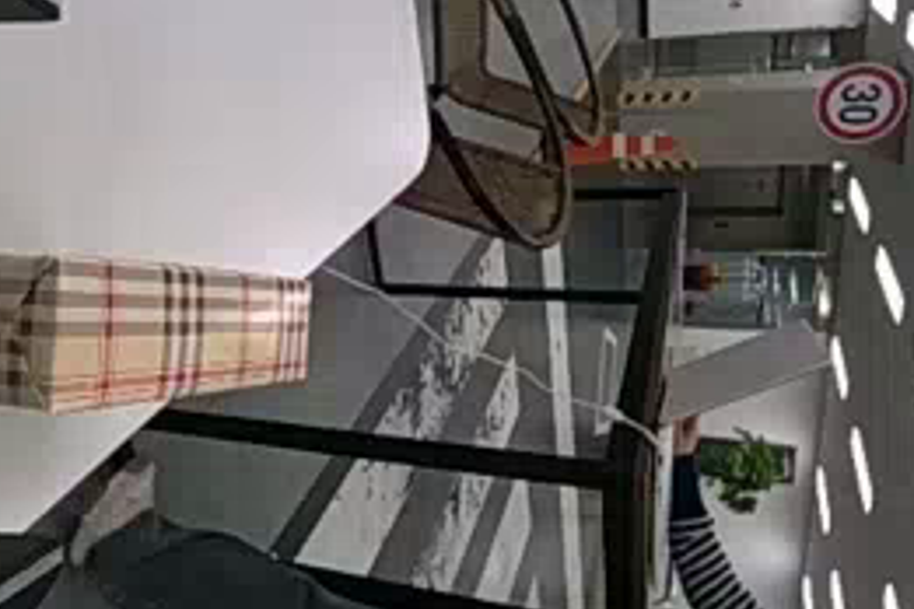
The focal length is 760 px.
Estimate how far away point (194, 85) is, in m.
0.356
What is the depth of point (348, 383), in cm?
229.3
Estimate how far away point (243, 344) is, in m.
0.206
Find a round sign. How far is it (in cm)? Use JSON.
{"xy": [863, 106], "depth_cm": 425.1}
